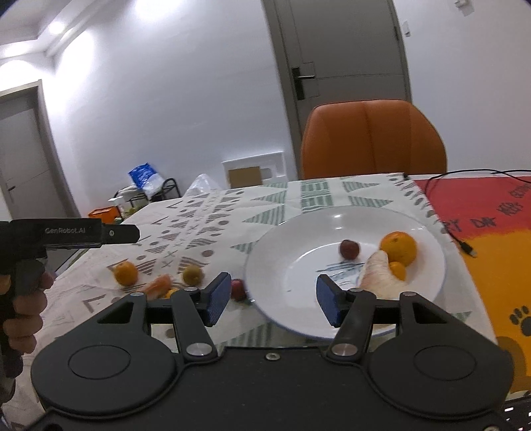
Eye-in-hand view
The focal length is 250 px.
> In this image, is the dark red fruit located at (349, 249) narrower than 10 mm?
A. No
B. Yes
A
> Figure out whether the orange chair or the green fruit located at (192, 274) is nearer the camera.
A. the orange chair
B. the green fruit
B
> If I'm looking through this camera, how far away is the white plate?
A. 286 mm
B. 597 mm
A
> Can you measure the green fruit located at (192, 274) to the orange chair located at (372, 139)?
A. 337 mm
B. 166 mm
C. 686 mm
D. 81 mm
C
